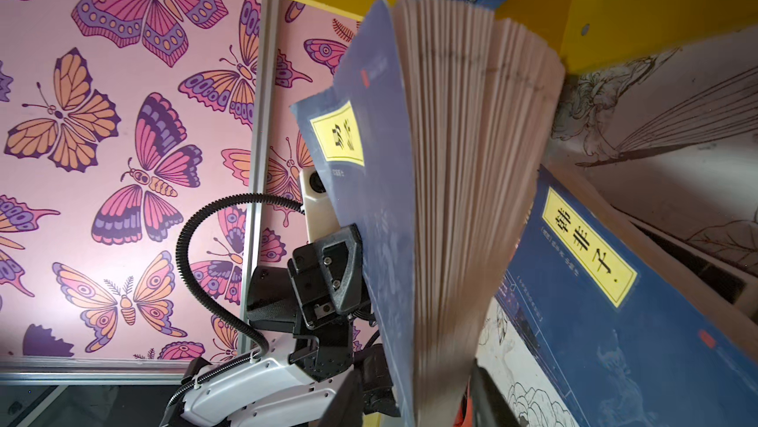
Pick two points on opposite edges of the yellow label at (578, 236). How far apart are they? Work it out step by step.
True size ≈ 8.9 cm
Endpoints: (546, 200), (628, 292)
Apparent size = √((628 - 546)² + (292 - 200)²) = 123 px
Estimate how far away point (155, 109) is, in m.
0.59
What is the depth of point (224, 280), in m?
0.70
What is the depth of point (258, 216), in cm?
65.6
